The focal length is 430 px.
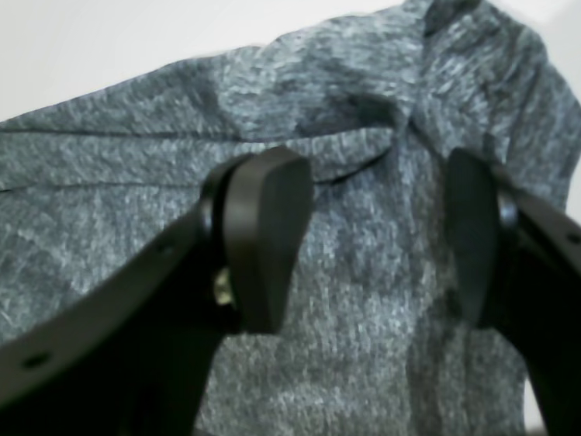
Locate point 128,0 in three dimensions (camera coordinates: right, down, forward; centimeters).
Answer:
(-5.5, -7.6, 15.6)

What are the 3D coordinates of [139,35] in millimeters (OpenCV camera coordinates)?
(-52, -64, 157)

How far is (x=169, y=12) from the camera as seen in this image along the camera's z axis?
15.1cm

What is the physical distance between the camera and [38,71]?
180mm

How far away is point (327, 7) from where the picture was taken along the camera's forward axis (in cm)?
12.9

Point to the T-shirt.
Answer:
(371, 114)

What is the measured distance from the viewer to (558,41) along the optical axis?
0.337ft

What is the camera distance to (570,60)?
103mm

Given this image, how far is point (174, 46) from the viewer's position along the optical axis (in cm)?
15.2

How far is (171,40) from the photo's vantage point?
15.2 centimetres

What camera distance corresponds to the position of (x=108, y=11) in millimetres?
160
